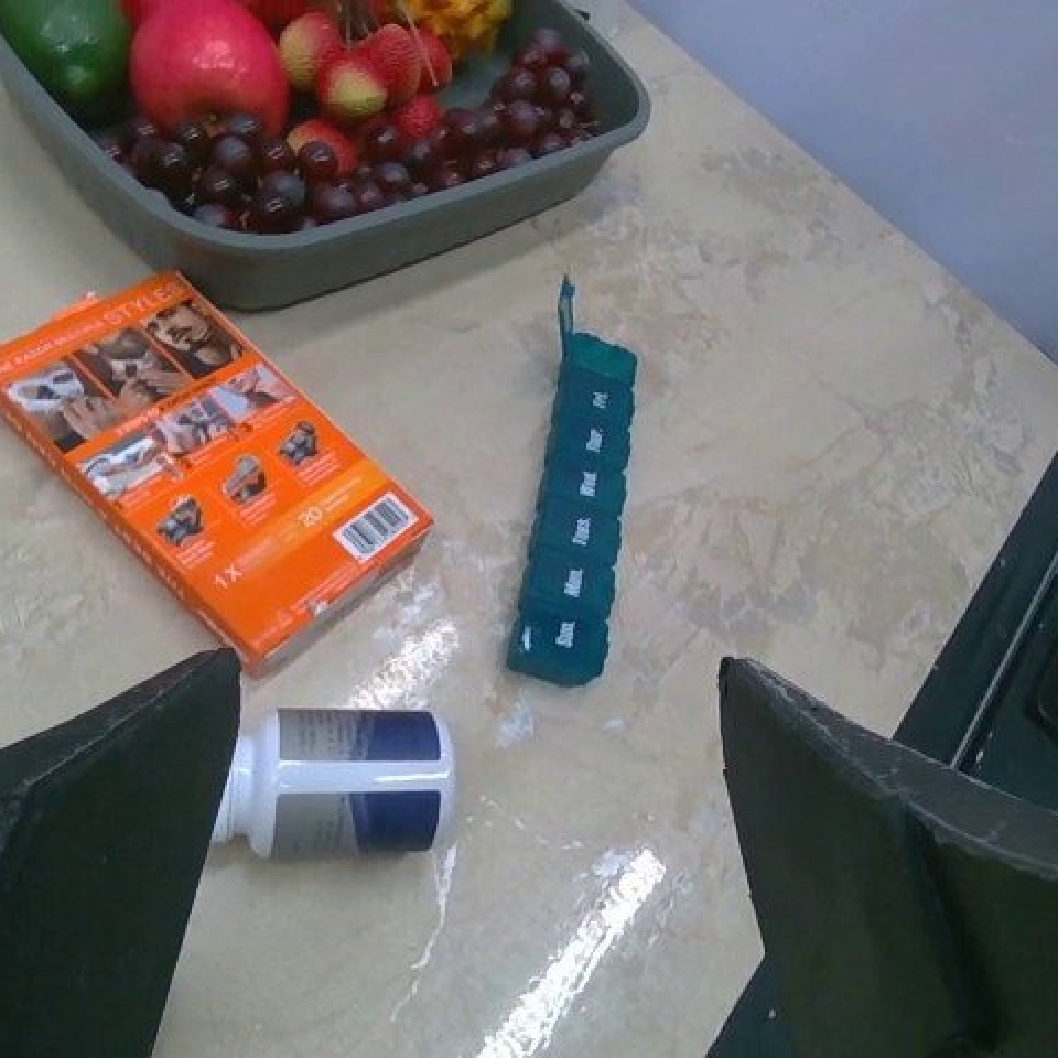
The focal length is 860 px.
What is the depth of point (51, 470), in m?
0.355
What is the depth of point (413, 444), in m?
0.427
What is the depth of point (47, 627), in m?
0.326
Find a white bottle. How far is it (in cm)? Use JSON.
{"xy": [340, 783], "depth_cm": 28.5}
